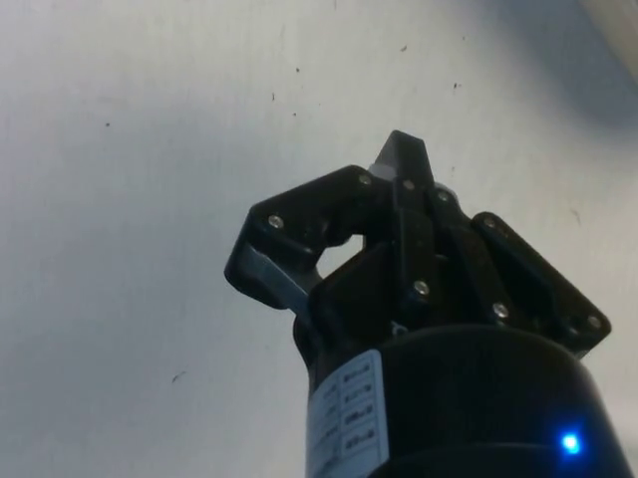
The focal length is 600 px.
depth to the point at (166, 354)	50.0 centimeters
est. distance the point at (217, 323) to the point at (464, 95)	25.7 centimeters
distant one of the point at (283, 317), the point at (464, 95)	The point at (283, 317)
